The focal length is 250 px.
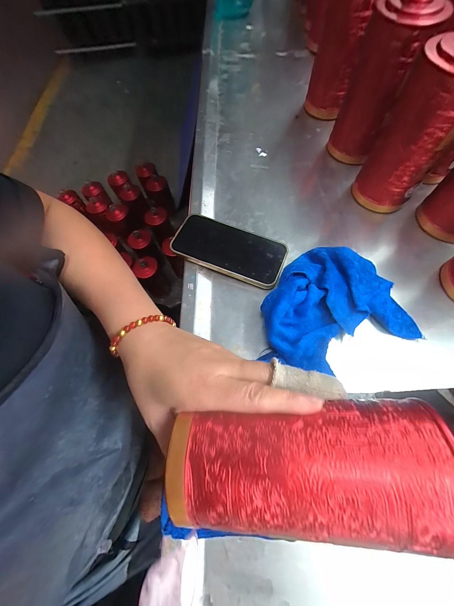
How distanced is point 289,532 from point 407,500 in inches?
2.63

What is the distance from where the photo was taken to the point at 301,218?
1.274 feet

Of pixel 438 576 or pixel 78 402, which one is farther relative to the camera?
pixel 438 576

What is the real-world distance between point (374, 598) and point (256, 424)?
237 mm

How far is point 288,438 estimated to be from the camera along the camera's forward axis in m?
0.156

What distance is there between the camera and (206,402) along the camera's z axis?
6.90 inches

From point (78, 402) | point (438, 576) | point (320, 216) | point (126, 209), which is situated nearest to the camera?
point (78, 402)

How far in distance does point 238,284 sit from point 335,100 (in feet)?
1.500

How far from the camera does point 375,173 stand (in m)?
0.369

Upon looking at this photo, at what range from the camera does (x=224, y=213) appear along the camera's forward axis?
0.398 meters

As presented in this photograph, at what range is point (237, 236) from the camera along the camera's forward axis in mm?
365

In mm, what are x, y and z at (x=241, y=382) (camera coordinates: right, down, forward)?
(10, 57, 179)

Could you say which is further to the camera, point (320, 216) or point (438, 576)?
point (320, 216)

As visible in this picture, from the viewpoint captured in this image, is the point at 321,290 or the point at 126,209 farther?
the point at 126,209

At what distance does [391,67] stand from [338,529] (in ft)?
1.667

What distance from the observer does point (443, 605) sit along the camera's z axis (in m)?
0.230

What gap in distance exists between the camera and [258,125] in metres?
0.493

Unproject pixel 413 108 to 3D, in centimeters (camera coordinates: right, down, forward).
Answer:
(22.5, -23.4, 29.9)

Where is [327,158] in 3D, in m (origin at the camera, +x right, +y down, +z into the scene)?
(0.187, -0.268, 0.461)

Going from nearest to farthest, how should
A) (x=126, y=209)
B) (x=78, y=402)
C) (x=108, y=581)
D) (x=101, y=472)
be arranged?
(x=101, y=472)
(x=78, y=402)
(x=108, y=581)
(x=126, y=209)

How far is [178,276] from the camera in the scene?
942 millimetres

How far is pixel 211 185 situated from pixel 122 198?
0.737m

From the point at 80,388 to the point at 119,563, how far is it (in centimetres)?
22.1
